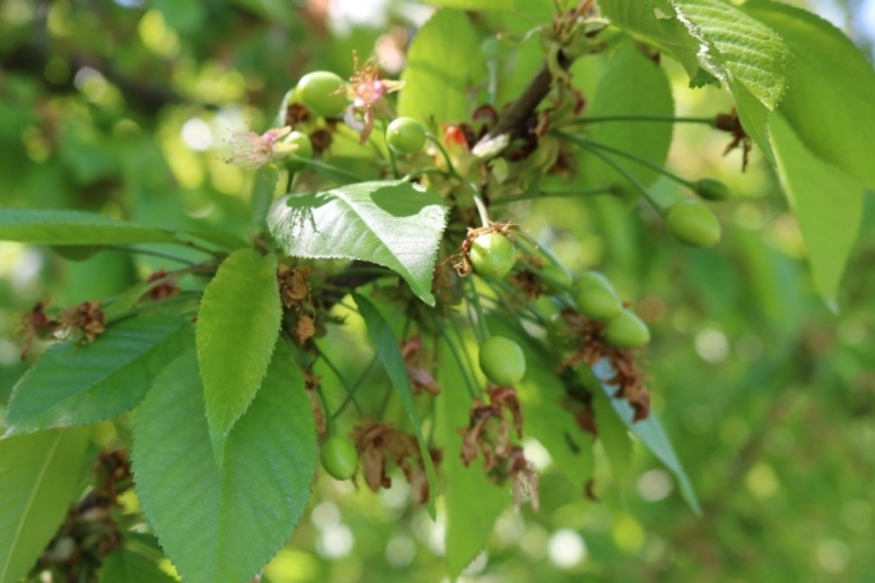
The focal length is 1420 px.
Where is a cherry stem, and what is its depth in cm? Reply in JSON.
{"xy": [645, 119], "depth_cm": 32.7}
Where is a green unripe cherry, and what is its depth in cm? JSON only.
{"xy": [693, 224], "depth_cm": 32.4}
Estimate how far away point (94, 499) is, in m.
0.325
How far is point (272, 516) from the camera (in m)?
0.263
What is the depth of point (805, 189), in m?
0.337
